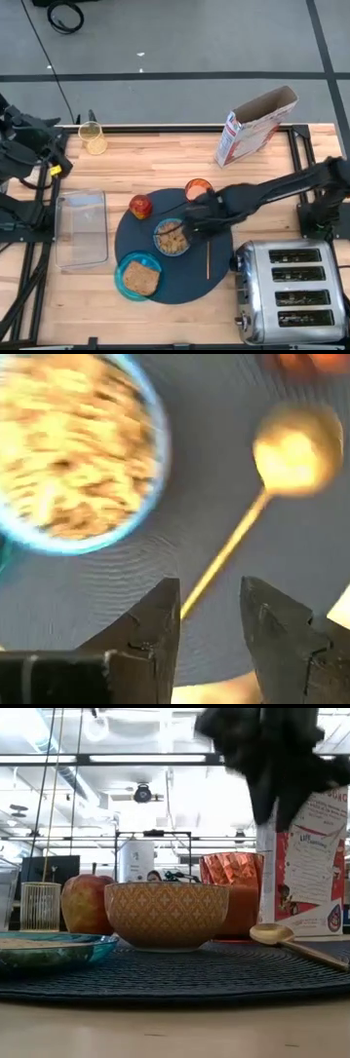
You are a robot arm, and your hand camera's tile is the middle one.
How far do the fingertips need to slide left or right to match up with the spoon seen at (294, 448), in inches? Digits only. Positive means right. 2.3
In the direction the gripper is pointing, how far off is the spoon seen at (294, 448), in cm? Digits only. 10.2
